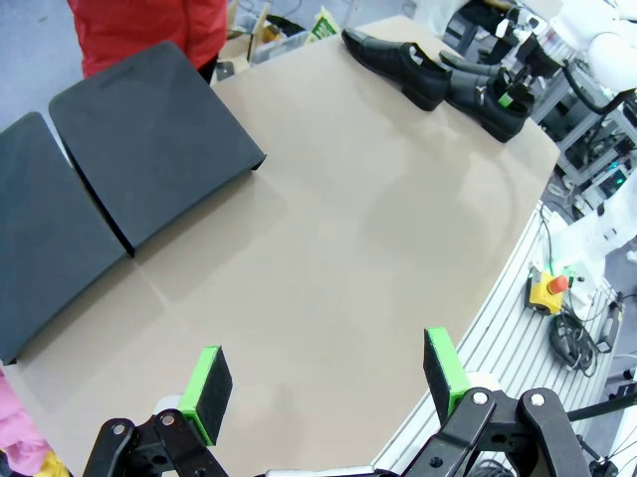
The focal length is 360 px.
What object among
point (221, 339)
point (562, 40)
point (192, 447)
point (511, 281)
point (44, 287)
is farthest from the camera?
point (511, 281)

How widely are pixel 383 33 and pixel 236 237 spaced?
0.680 m

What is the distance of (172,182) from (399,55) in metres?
0.510

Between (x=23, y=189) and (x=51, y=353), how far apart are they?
0.680 feet

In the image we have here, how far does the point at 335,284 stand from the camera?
1.625 feet

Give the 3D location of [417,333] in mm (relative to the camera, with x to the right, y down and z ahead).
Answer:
(140, 128, 495)

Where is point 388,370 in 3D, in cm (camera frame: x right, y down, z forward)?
(9.2, 17.0, 46.2)

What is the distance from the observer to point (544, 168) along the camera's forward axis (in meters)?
0.756

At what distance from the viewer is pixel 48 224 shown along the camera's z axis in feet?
1.111

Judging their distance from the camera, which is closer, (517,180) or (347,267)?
(347,267)

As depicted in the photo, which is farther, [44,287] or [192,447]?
[44,287]

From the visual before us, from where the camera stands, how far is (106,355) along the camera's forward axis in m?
0.377

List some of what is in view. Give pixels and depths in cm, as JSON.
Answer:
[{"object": "stand", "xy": [149, 148], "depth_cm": 41.3}, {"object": "shoes", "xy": [397, 66], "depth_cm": 66.2}]

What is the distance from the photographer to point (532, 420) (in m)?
0.077

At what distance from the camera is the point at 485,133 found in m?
0.736

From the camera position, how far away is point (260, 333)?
0.441 m

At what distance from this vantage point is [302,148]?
578 millimetres

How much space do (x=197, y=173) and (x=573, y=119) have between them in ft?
9.032
